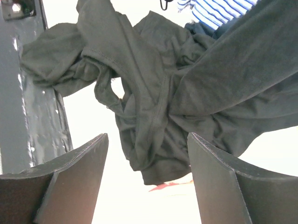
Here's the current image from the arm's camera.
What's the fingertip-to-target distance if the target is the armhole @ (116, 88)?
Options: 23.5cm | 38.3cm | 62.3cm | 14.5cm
23.5cm
